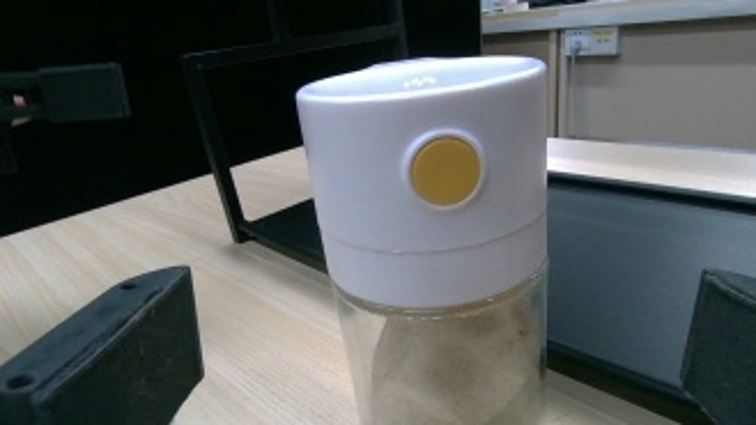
The width of the yellow button at (x=444, y=168) is 1.5 cm.
